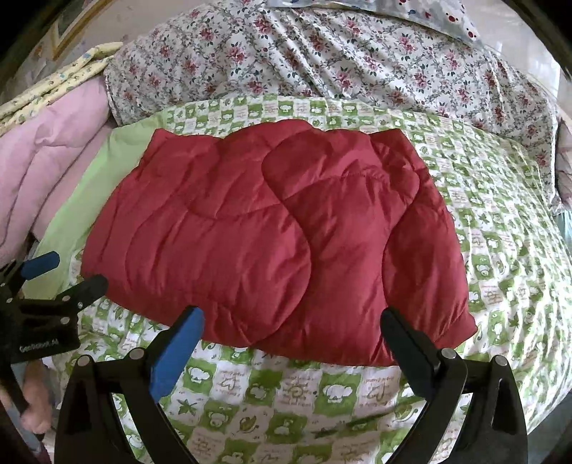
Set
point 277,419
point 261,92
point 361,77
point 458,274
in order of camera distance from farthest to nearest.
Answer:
point 261,92 → point 361,77 → point 277,419 → point 458,274

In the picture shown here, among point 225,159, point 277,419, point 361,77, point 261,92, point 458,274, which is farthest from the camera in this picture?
point 261,92

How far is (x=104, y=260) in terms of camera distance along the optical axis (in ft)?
0.666

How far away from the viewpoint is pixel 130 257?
0.198 meters

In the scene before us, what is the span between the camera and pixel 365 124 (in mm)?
430

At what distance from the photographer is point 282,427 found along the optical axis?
0.534 ft

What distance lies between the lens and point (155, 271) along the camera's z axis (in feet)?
0.612

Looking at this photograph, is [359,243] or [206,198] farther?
[206,198]

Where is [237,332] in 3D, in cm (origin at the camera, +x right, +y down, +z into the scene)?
(-4.6, 7.7, 17.6)

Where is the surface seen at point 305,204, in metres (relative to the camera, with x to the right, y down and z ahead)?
(0.015, -0.037, 0.201)

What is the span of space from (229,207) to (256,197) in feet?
0.091

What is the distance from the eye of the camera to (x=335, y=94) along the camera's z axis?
18.44 inches

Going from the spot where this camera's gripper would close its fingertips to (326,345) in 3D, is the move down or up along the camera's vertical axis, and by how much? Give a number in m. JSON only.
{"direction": "down", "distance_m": 0.042}

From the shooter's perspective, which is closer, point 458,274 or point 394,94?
point 458,274

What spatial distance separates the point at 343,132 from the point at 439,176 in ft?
0.729

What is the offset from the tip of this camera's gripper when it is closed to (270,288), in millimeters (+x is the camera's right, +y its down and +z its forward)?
(-17, -2, 40)

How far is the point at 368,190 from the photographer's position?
0.683 feet

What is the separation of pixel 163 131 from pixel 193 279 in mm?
311

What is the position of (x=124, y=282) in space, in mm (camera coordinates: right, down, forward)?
(-187, 43, 194)

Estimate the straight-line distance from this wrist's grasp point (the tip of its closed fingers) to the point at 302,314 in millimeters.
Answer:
38

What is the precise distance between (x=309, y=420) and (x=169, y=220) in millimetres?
250

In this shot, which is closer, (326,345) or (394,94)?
(326,345)

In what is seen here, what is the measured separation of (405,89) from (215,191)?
21.45 inches

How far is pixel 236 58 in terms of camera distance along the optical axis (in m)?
0.390

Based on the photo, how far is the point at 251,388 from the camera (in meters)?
0.202

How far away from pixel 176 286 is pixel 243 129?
0.803 feet

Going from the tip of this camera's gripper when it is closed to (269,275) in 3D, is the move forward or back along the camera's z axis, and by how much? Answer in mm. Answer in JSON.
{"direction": "forward", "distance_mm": 44}
